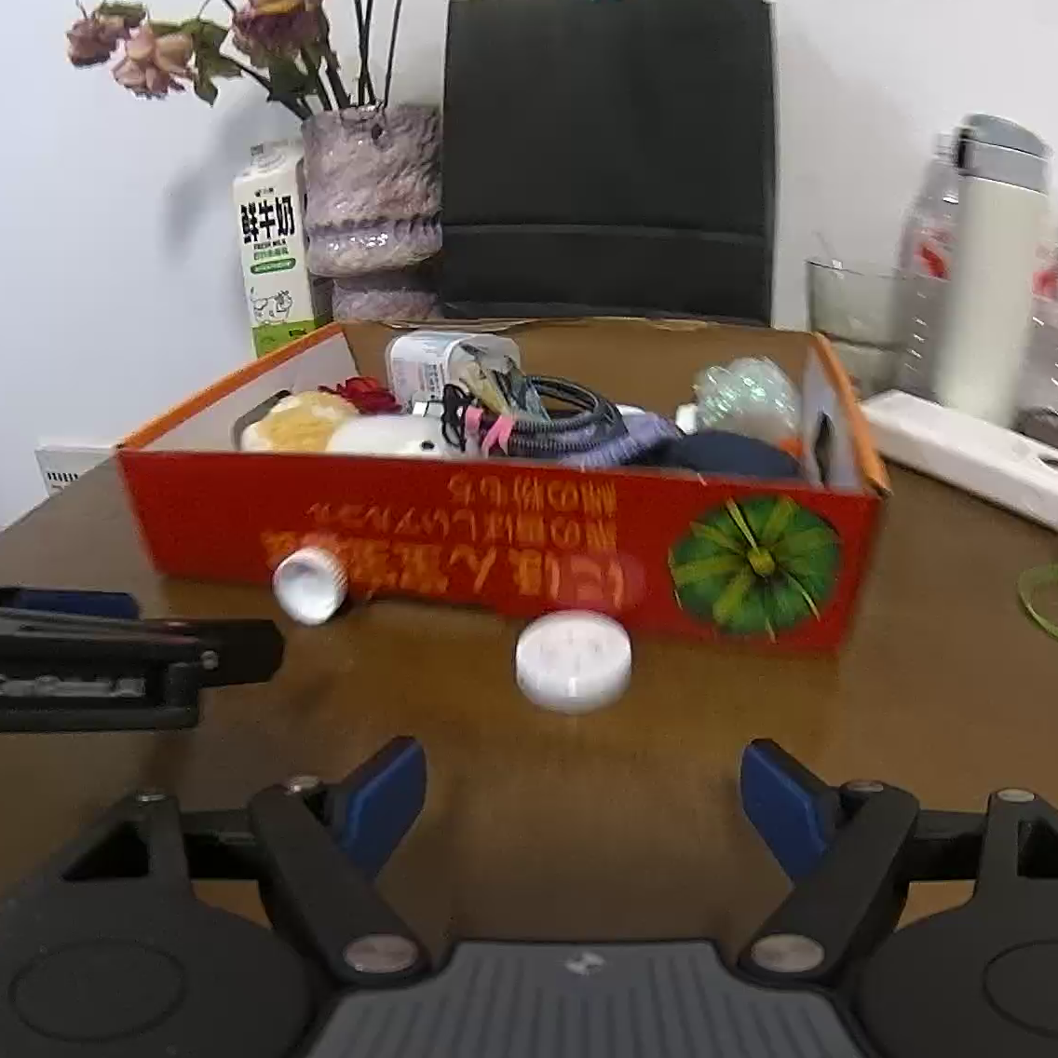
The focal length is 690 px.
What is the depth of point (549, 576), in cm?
24.8
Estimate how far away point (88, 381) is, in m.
0.834
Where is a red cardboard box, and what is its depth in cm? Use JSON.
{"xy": [212, 521], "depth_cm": 26.8}
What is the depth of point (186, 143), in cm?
58.9
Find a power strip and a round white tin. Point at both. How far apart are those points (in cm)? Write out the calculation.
Power strip: at (971, 460), depth ≈ 34.9 cm
Round white tin: at (573, 662), depth ≈ 23.3 cm
Offset in the image plane ≈ 24.4 cm
Depth offset = 34.9 − 23.3 = 11.6 cm
Straight-line distance = √(offset in the image plane² + depth offset²) = √(24.4² + 11.6²) = 27.0 cm
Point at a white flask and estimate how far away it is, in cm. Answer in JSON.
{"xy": [991, 258], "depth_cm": 34.6}
